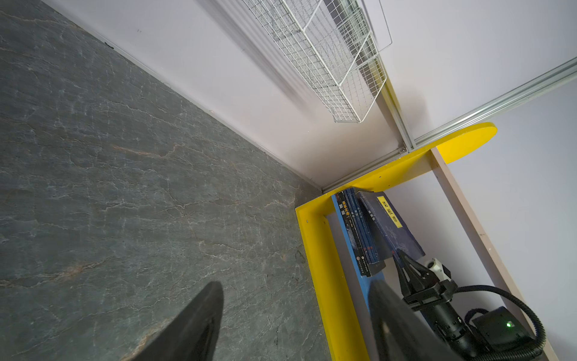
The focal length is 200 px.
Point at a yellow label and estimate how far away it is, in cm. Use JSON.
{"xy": [381, 198], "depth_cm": 58.8}
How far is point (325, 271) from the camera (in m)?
0.631
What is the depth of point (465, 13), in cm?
43.3
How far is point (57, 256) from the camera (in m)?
0.224
